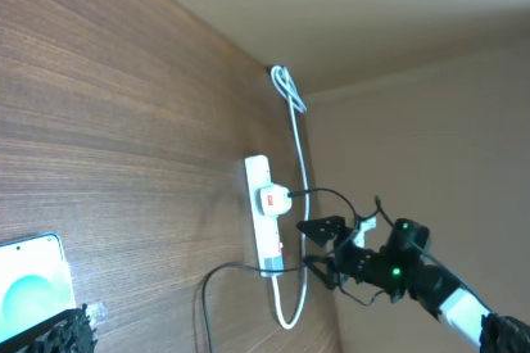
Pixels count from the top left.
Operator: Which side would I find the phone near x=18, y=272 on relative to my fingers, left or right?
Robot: Left.
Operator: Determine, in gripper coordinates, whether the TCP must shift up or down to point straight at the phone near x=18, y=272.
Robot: Down.
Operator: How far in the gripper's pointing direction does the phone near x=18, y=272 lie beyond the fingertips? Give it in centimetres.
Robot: About 16.5 centimetres.
